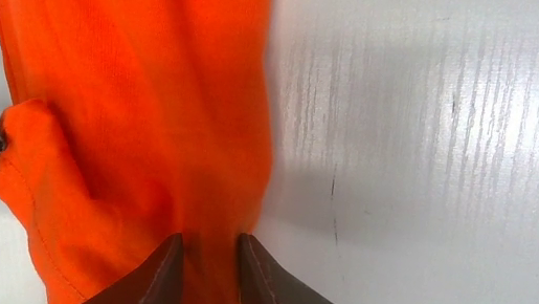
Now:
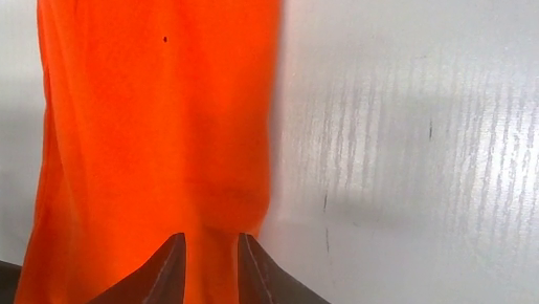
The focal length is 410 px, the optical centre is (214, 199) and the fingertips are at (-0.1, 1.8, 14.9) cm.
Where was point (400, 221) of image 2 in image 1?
[416, 208]
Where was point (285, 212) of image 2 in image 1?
[287, 188]
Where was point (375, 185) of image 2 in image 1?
[388, 166]
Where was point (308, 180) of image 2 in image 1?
[312, 153]
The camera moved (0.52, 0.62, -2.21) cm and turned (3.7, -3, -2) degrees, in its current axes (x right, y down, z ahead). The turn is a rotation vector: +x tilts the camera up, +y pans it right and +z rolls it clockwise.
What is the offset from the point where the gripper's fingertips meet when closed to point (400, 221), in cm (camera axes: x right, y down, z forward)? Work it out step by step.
Same point in image 1: (416, 208)
Lens distortion: small
With the camera's turn undone = (416, 208) rotated by (-3.7, 3, 2) degrees = (443, 243)
Parallax in x = 443 − 400 = 43 px
Pixels from centre = 443 − 214 = 229 px
Depth = (focal length × move right − pixels from centre × move ahead) ÷ parallax = (410 × 0.52 − 229 × (-2.21)) ÷ 43 = (213.2 − (-506.09)) ÷ 43 = 719.29 ÷ 43 = 16.7 cm
Right of the camera = (x − centre x) × depth ÷ focal length = (400 − 214) × 16.7 ÷ 410 = 7.6 cm
Down from the camera = (y − centre y) × depth ÷ focal length = (221 − 199) × 16.7 ÷ 410 = 0.9 cm
From the fingertips = (right, down, depth) − fingertips = (7.6, 0.9, 16.7) − (-0.1, 1.8, 14.9) = (7.7, -0.9, 1.8) cm
Between the fingers? no
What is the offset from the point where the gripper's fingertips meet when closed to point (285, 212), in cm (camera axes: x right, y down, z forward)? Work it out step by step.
Same point in image 1: (287, 188)
Lens distortion: small
With the camera's turn undone = (287, 188) rotated by (-3.7, 3, 2) degrees = (309, 217)
Parallax in x = 309 − 285 = 24 px
Pixels from centre = 309 − 214 = 95 px
Depth = (focal length × move right − pixels from centre × move ahead) ÷ parallax = (410 × 0.52 − 95 × (-2.21)) ÷ 24 = (213.2 − (-209.95)) ÷ 24 = 423.15 ÷ 24 = 17.6 cm
Right of the camera = (x − centre x) × depth ÷ focal length = (285 − 214) × 17.6 ÷ 410 = 3.0 cm
Down from the camera = (y − centre y) × depth ÷ focal length = (212 − 199) × 17.6 ÷ 410 = 0.6 cm
From the fingertips = (right, down, depth) − fingertips = (3.0, 0.6, 17.6) − (-0.1, 1.8, 14.9) = (3.1, -1.2, 2.7) cm
Between the fingers? no
